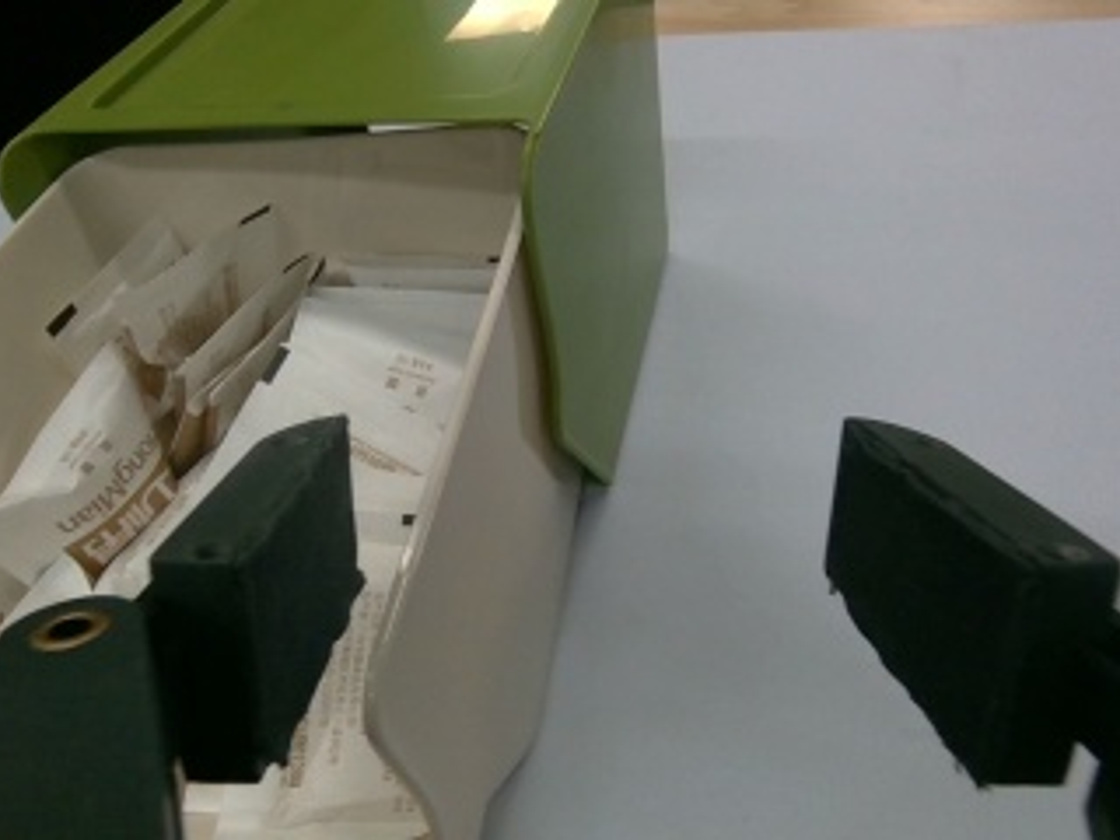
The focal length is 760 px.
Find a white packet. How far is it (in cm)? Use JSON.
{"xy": [92, 488], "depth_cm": 18.9}
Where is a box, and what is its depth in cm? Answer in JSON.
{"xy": [236, 113], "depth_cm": 17.5}
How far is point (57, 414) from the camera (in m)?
0.193
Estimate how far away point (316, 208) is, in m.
0.200
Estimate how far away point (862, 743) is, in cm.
18.4
